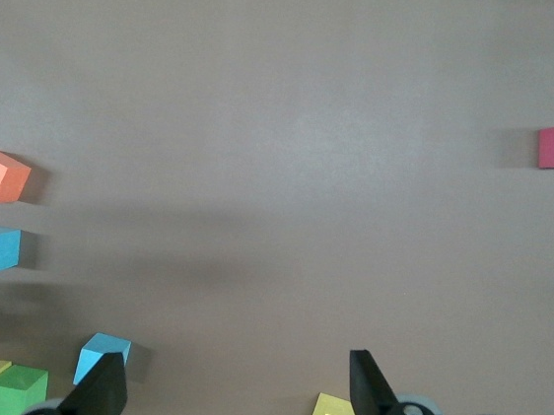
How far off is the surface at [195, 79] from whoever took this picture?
Roughly 0.589 m.
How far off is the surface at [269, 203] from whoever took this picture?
Roughly 0.607 m.
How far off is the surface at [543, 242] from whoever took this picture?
Roughly 0.622 m.
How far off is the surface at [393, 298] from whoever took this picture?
Roughly 0.625 m.
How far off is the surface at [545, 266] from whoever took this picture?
Roughly 0.625 m.
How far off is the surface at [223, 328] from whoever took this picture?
Roughly 0.622 m.
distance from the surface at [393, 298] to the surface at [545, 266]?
Roughly 0.250 m.
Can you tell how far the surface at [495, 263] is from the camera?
Roughly 0.623 m.
